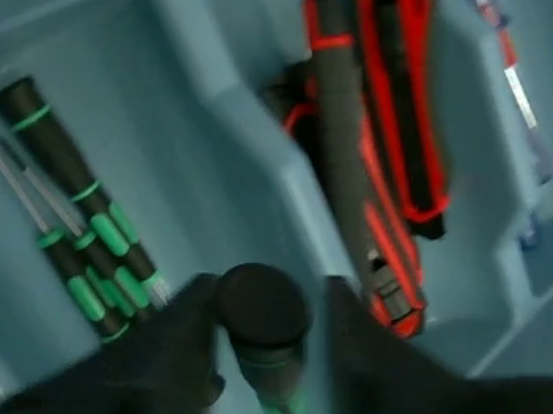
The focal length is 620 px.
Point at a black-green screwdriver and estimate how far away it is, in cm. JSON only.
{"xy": [22, 107], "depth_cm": 22.5}
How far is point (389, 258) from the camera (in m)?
0.310
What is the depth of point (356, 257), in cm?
25.8
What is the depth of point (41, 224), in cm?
23.9
